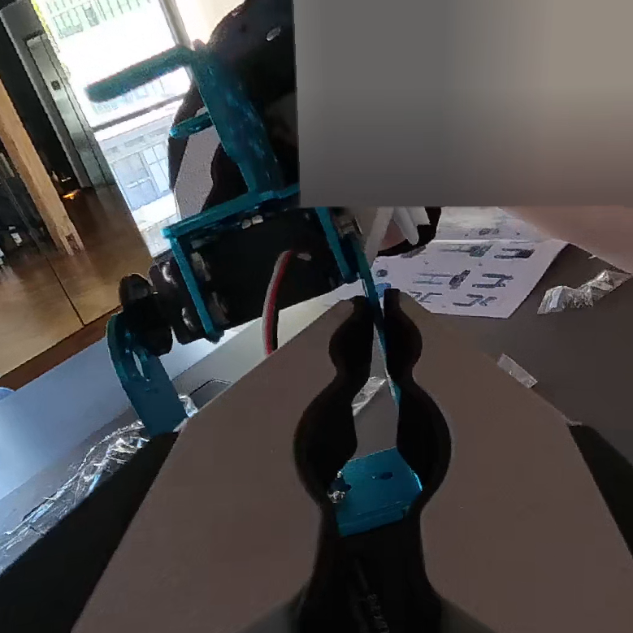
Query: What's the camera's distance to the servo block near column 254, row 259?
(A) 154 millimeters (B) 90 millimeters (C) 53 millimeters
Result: A
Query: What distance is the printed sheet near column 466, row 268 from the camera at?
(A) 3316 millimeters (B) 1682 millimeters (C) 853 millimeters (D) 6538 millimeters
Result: C
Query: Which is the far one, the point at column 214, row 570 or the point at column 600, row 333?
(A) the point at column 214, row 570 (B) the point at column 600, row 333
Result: B
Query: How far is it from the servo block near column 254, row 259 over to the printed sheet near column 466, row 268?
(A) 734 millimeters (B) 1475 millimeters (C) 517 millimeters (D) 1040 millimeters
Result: A
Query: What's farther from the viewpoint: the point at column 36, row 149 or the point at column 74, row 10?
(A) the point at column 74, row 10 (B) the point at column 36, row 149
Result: A
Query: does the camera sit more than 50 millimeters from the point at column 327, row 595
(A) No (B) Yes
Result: B
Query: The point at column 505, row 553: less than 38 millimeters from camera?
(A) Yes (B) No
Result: B
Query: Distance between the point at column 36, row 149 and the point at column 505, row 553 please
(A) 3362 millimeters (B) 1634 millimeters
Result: A
